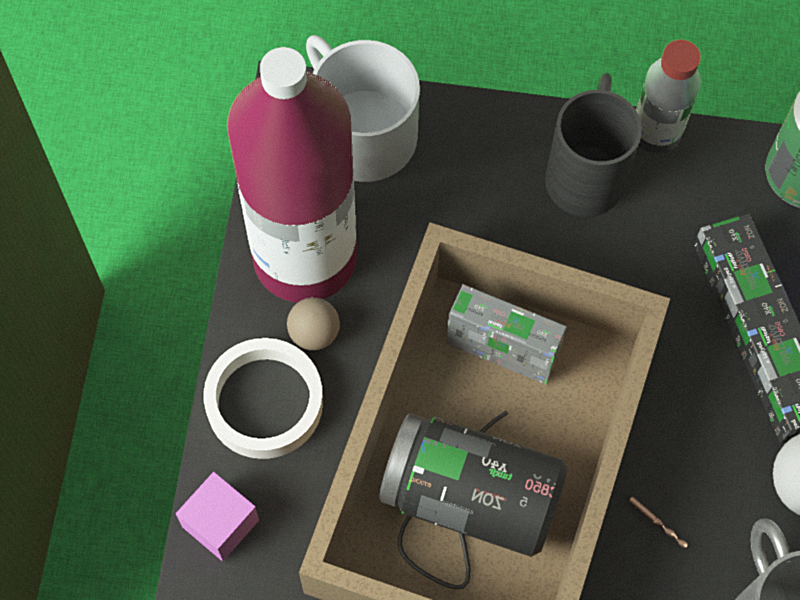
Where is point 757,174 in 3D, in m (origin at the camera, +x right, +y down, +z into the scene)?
(0.310, -0.109, 1.361)

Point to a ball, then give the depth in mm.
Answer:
[313,323], 1261 mm

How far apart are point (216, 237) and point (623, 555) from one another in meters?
0.95

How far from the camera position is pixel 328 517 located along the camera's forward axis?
1.17m

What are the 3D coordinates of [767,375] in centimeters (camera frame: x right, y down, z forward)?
(29.4, 6.0, 125.3)

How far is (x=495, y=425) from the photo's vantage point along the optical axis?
4.169 ft

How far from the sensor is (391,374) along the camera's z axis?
47.73 inches

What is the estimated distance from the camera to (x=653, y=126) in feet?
4.36

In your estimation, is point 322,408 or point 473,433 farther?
point 322,408

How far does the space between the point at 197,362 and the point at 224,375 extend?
0.71 metres

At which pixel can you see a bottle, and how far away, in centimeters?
(669, 96), 128.2 centimeters

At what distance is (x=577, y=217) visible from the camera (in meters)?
1.34

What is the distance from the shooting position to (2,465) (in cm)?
164.8

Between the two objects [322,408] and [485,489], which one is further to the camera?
[322,408]

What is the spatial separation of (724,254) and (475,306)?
0.22m

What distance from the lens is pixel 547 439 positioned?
4.156 feet

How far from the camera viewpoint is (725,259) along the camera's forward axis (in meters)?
1.29

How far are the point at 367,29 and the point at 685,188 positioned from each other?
0.90m
